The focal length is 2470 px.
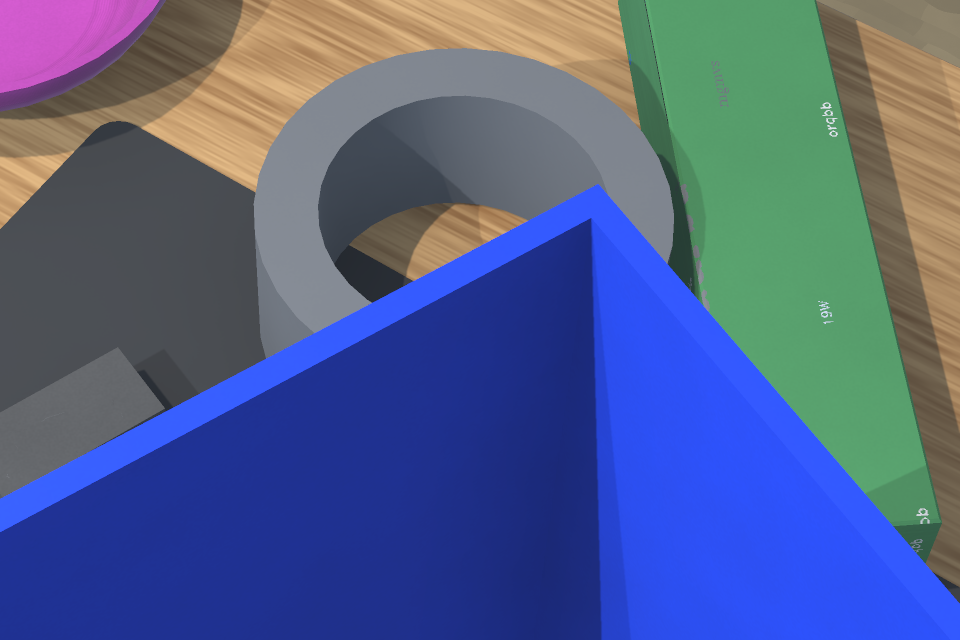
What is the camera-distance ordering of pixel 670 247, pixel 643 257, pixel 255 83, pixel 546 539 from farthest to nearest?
pixel 255 83 → pixel 670 247 → pixel 546 539 → pixel 643 257

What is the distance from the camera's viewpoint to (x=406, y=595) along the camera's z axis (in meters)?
0.502

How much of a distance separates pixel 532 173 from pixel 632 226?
0.840 ft

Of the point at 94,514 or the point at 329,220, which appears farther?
the point at 329,220

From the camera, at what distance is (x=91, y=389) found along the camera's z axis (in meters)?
0.647

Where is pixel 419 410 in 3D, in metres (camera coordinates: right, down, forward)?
(-0.011, 0.016, 0.444)

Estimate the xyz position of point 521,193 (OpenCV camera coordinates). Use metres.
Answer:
(0.012, -0.035, 0.692)

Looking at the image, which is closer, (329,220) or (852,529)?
(852,529)

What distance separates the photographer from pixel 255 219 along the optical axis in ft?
2.091

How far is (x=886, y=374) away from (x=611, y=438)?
0.182 meters

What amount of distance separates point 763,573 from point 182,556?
102 millimetres

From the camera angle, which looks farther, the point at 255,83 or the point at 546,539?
the point at 255,83

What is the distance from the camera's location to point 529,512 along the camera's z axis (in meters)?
0.508

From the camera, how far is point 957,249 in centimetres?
70.3

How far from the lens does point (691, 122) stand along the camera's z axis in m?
0.674

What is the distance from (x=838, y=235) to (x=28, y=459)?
0.219 m

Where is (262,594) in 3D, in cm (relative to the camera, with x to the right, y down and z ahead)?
(-4.1, 5.1, 46.2)

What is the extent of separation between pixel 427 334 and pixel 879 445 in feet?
0.736

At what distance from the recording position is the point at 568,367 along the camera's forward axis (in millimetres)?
468

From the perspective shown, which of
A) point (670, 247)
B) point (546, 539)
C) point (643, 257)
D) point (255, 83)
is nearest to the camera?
point (643, 257)

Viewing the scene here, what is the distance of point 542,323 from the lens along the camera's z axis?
1.468 feet

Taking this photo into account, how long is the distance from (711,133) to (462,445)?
0.752 feet

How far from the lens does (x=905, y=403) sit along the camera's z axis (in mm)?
626
